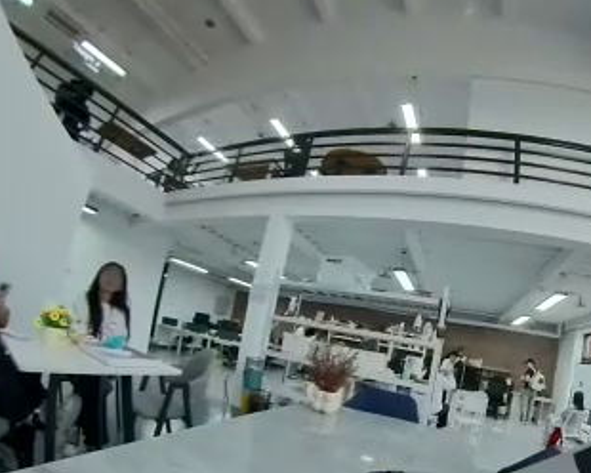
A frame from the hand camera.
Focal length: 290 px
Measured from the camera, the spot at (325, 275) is 123 in away.
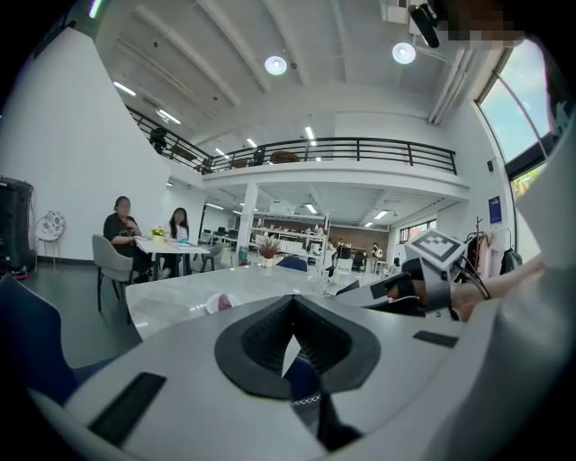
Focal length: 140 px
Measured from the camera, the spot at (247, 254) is 126 in away.
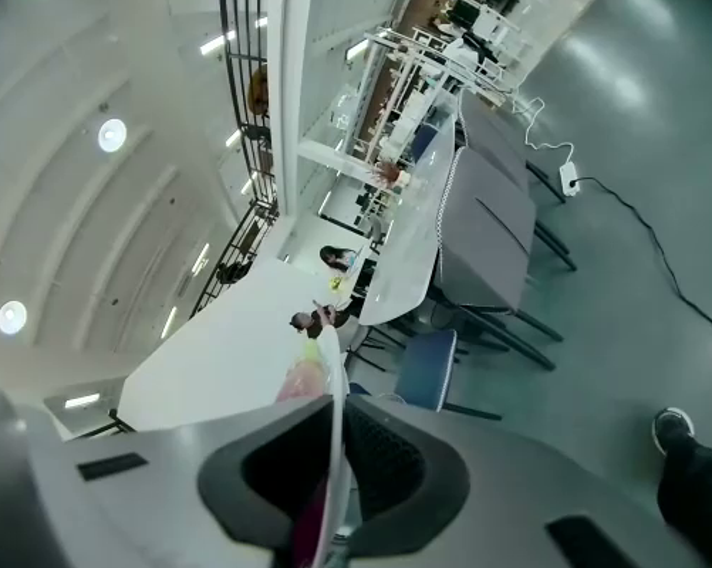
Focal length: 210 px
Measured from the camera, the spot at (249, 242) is 212 in away.
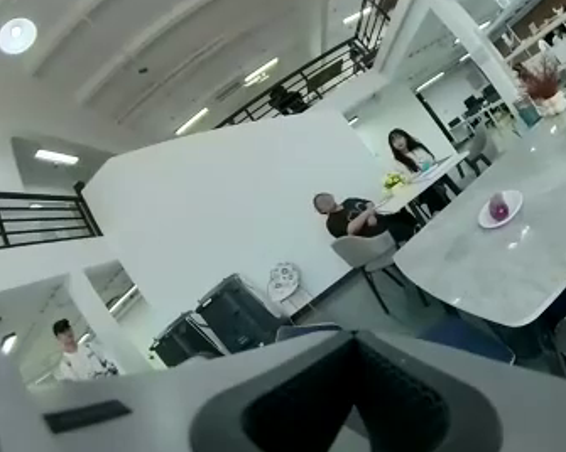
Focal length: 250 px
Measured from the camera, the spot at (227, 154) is 145 in away.
